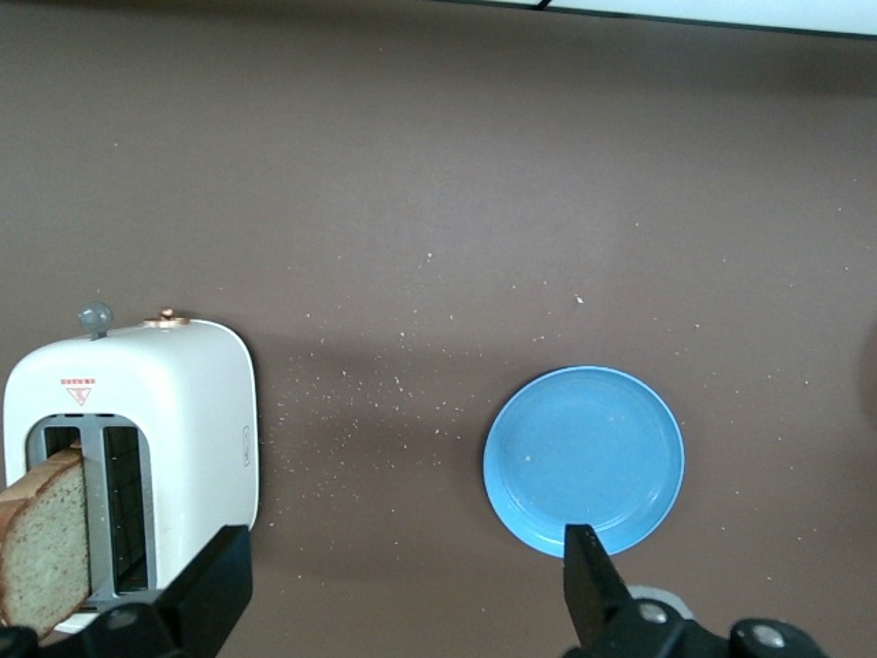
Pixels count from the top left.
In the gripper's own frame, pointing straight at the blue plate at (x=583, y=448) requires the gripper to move down.
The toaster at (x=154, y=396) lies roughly 28 cm from the fingertips.
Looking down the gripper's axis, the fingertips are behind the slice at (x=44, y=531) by 17 cm.
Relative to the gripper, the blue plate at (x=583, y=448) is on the right.
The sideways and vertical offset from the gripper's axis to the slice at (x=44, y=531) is 25 cm to the left and 8 cm down.
